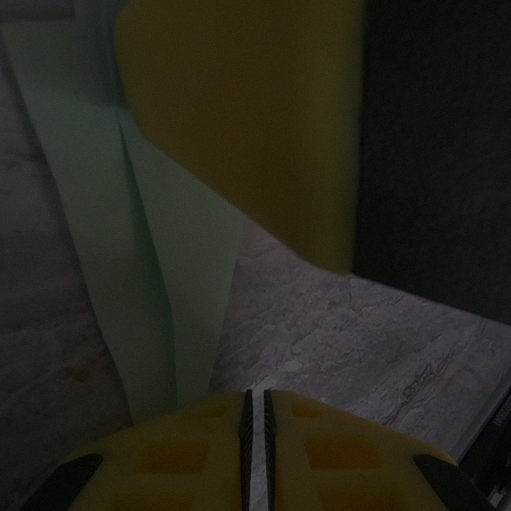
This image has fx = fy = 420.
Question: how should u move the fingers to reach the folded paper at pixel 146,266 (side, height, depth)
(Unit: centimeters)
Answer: Left: 2.0 cm; up: 3.8 cm; back: 0.3 cm.

